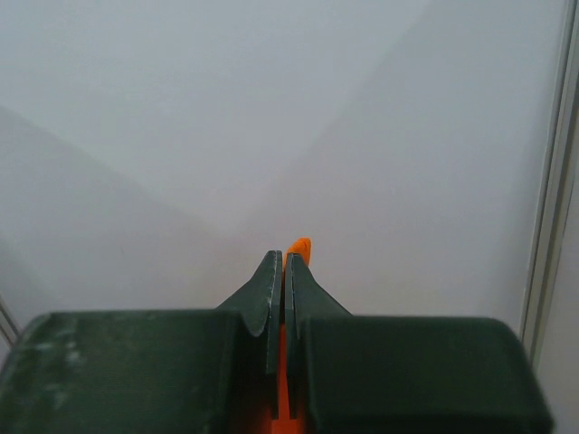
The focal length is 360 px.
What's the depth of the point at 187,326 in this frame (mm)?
Close to 33 mm.
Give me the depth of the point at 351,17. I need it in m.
Close to 0.501 m.
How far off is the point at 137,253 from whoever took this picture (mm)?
The point at 137,253 sits about 740 mm away.
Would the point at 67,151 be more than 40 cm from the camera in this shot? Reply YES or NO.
YES
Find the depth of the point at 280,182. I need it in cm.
62.7 cm, roughly.
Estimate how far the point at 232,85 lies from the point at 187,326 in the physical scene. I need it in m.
About 0.586 m apart.
